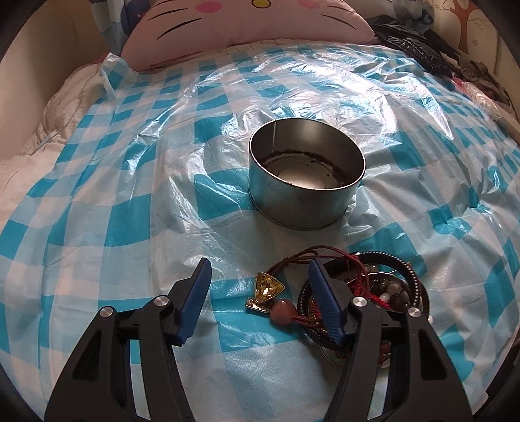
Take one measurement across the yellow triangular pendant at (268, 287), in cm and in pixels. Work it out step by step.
Physical span ≈ 1.9 cm
Edges: (255, 287), (284, 289)
Span in the image = √((284 − 255)² + (289 − 287)²) = 29 px
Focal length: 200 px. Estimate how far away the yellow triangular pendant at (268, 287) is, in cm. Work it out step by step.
Depth = focal length × physical span ÷ span in the image = 200 × 1.9 ÷ 29 = 13.1 cm
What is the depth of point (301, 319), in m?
0.105
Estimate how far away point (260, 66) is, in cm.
44.6
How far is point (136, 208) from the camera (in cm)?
18.3
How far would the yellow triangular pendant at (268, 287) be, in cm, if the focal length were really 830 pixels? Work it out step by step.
Depth = focal length × physical span ÷ span in the image = 830 × 1.9 ÷ 29 = 54.4 cm
